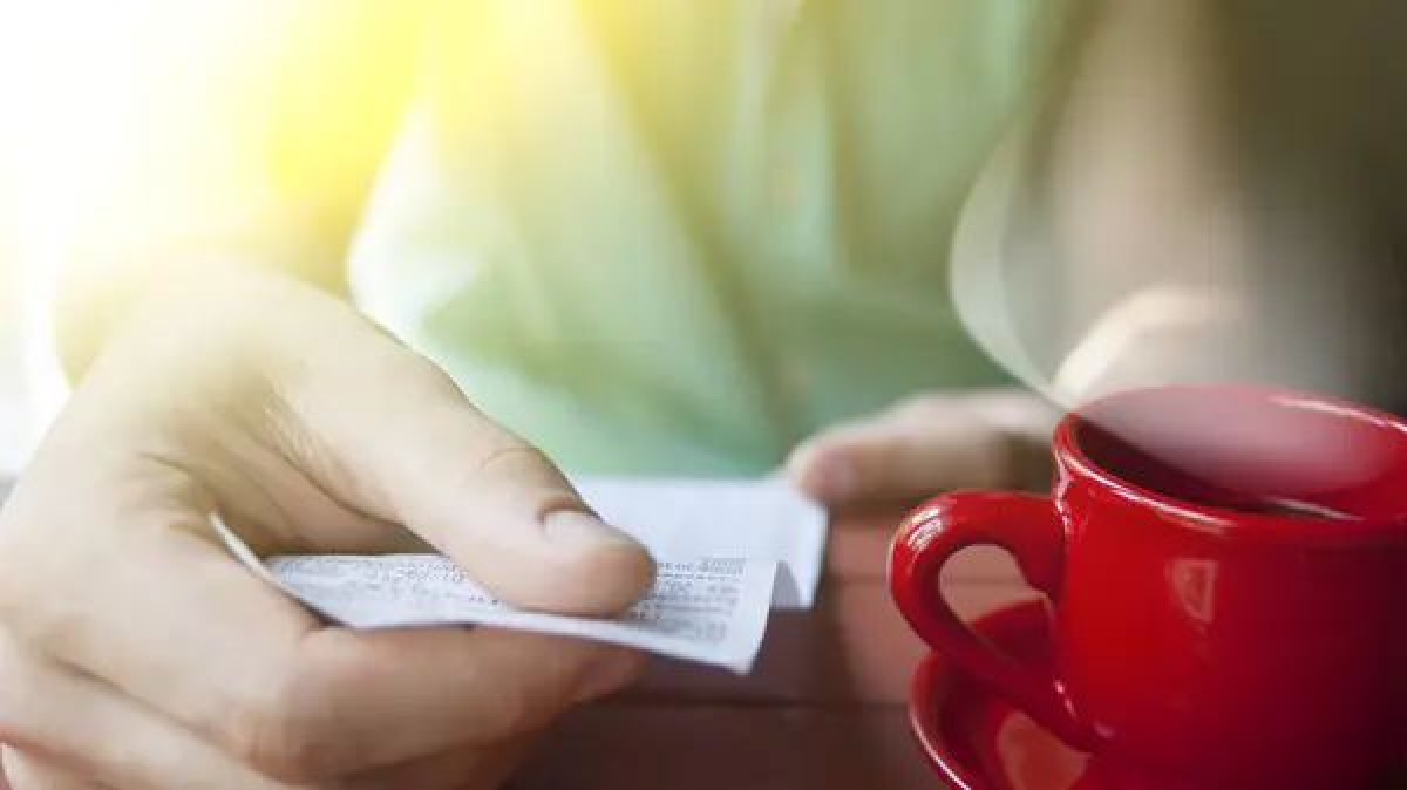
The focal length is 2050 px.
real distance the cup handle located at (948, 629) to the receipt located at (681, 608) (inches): 1.8
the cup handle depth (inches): 13.6
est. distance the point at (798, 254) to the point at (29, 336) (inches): 6.3
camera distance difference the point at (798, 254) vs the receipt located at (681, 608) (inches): 4.1
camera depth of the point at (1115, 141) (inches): 17.5
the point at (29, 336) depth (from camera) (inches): 15.3
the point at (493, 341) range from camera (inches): 15.7
